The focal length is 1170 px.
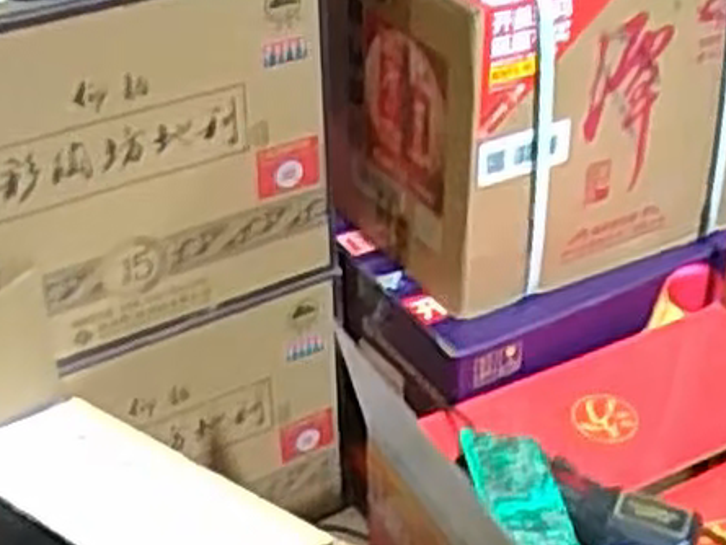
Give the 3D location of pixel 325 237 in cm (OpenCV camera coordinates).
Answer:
(-3.5, -3.3, 107.9)

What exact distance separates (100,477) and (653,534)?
41.5 centimetres

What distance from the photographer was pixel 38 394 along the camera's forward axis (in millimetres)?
979

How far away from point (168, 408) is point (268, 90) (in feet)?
1.018

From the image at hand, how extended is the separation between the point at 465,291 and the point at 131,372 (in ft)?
0.993

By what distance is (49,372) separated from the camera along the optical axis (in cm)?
98.3

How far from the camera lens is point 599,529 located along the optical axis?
84.5cm

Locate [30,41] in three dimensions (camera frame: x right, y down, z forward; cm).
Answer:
(-24.3, -16.8, 84.3)

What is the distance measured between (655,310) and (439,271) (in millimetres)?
201

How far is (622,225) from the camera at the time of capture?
105.5 cm

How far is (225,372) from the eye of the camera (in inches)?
42.93

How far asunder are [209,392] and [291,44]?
0.336 m

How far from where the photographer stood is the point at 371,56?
3.298 feet

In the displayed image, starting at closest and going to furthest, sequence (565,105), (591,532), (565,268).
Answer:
(591,532), (565,105), (565,268)

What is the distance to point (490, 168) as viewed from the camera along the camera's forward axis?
37.10 inches

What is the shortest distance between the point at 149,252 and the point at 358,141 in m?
0.232

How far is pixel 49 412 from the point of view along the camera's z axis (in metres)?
0.981

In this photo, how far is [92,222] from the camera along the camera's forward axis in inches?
37.00

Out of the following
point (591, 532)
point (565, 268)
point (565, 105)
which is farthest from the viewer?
point (565, 268)

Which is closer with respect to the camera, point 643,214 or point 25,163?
point 25,163

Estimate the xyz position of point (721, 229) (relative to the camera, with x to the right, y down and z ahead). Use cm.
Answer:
(34.1, -4.1, 111.3)

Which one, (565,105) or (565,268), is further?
(565,268)

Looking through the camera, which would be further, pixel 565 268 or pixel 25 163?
pixel 565 268
